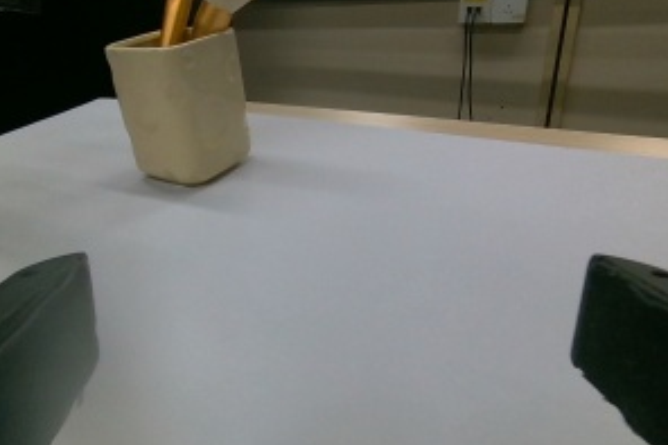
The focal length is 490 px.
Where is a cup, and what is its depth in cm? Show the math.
Location: (177, 82)
Edge pixels: (170, 46), (204, 182)
Size in the image = sqrt((204 - 170)**2 + (182 - 46)**2) = 140 px
Real size ~ 10.3 cm
Depth = focal length * real size / size in the image = 490 * 10.3 / 140 = 36.0 cm
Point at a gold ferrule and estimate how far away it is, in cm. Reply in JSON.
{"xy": [177, 1], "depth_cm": 36.2}
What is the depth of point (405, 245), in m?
0.29
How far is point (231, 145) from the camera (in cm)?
40.1
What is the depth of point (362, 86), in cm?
158.5
